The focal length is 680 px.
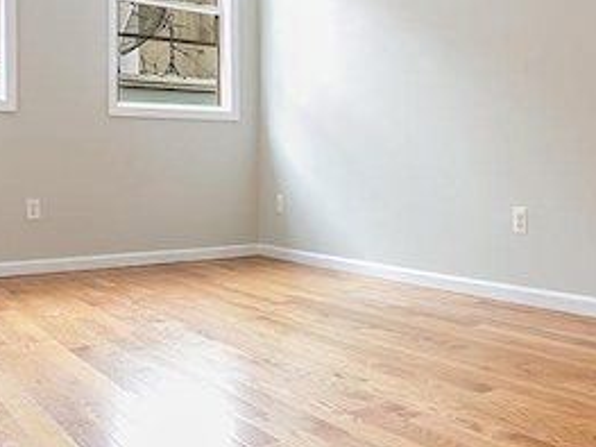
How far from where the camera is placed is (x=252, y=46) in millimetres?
4635

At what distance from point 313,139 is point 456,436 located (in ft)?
9.29

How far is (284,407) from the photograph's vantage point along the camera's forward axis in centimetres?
178

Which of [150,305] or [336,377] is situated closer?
[336,377]

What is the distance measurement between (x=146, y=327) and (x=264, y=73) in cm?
251

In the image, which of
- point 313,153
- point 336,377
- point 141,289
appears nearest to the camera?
point 336,377

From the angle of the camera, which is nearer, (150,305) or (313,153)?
(150,305)

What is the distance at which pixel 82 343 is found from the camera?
2381mm

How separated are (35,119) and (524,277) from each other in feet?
9.08

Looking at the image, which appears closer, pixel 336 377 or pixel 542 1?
pixel 336 377

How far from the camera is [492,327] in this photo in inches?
104

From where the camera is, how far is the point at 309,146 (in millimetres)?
4253

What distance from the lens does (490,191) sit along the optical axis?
125 inches

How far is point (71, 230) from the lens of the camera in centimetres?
399

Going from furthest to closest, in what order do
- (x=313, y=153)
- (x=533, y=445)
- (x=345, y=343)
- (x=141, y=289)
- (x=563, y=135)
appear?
1. (x=313, y=153)
2. (x=141, y=289)
3. (x=563, y=135)
4. (x=345, y=343)
5. (x=533, y=445)

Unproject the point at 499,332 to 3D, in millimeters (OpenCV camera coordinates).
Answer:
(744, 395, 2575)

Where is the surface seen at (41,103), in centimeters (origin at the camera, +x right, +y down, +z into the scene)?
(-150, -71, 384)

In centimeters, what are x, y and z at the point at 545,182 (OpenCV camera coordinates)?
(106, -18, 294)

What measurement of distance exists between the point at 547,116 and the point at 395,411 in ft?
5.60

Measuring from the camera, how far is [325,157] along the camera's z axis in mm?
4134

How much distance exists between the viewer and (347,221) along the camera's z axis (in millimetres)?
3994

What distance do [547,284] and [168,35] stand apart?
288 cm

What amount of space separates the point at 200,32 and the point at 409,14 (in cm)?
167
